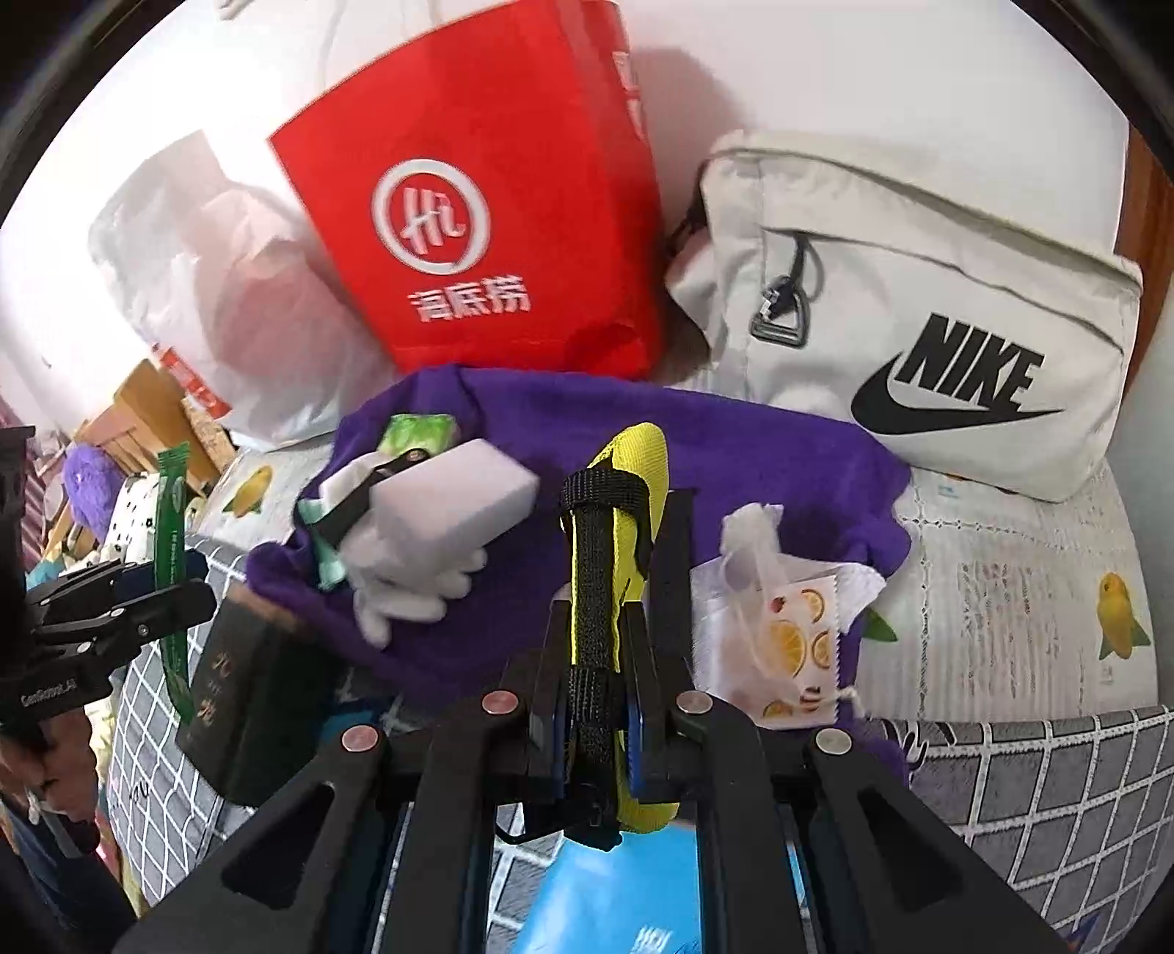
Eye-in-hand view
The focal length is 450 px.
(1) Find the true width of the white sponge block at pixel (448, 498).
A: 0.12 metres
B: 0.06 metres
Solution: B: 0.06 metres
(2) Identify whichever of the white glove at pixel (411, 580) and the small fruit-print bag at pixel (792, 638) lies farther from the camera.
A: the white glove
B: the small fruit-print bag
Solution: A: the white glove
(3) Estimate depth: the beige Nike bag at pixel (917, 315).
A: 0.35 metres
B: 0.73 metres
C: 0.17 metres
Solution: C: 0.17 metres
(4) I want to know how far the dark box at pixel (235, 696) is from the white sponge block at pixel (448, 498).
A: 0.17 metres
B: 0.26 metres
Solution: A: 0.17 metres
